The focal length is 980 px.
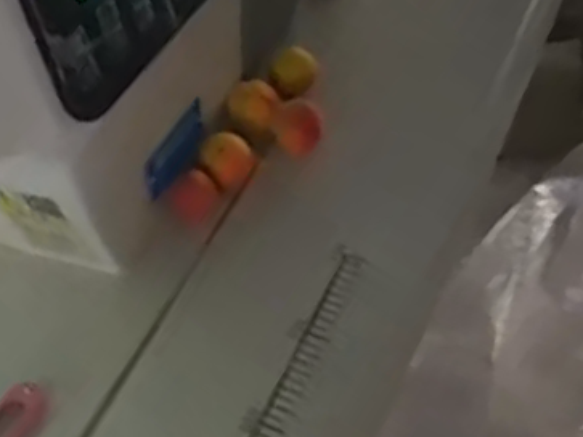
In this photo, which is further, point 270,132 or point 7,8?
point 270,132

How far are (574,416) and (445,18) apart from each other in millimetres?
333

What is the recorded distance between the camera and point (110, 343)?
476mm

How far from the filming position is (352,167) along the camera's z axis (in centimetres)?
94.3

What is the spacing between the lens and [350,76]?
2.825 ft

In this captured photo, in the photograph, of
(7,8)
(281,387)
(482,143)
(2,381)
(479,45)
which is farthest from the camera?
(482,143)

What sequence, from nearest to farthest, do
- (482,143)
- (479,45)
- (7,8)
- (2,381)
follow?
(7,8) → (2,381) → (479,45) → (482,143)

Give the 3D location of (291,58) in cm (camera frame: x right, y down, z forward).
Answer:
(0.0, -9.0, 54.8)

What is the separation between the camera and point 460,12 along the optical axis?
773mm

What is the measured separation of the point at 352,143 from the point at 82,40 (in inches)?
22.04

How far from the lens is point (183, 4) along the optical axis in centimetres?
43.6

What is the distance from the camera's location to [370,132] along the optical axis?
0.914 meters

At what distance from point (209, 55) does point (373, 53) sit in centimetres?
34.8

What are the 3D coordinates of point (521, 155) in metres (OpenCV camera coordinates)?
(0.279, -0.078, 1.210)

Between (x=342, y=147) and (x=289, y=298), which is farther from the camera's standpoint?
(x=342, y=147)

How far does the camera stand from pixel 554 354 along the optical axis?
822mm

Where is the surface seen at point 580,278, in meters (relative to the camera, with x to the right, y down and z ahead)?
(0.255, 0.053, 0.887)

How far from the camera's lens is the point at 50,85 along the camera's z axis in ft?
1.228

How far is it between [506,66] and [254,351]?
0.445m

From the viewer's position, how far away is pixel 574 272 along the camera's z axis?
35.06 inches

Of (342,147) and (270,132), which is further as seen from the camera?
(342,147)

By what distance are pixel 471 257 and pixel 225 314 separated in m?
0.545

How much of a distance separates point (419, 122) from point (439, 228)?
0.134 m
